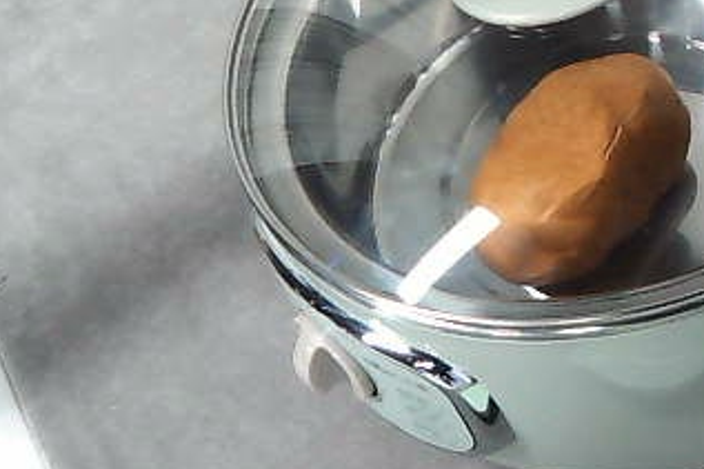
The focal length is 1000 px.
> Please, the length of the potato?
approximately 9.0 centimetres
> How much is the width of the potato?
approximately 6.0 centimetres
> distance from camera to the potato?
approximately 33.3 centimetres
